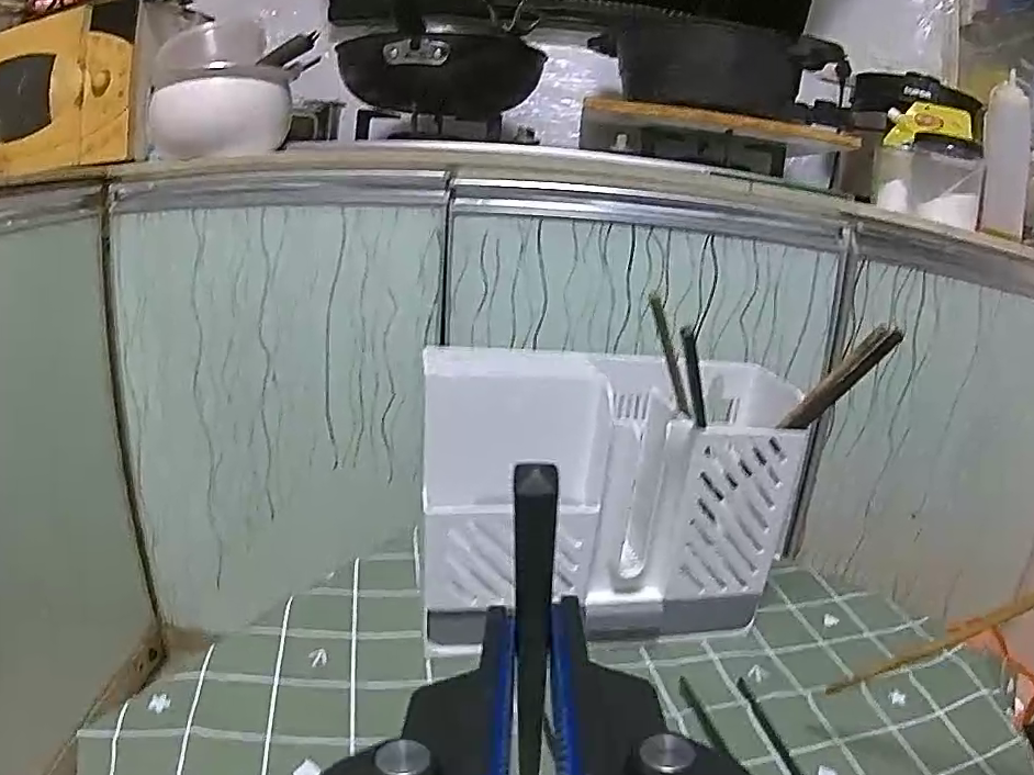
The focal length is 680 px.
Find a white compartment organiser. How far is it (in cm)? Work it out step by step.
Position in the image: (669, 513)
Edges: (613, 633), (616, 355)
Size in pixels = sqrt((616 - 613)**2 + (633 - 355)**2) = 278 px
True size ~ 18.5 cm
Depth = focal length * true size / size in pixels = 680 * 18.5 / 278 = 45.3 cm
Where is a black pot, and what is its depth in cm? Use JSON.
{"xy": [669, 62], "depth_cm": 82.7}
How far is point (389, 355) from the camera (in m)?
0.76
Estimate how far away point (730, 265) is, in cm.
69.7
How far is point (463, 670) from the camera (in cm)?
41.6
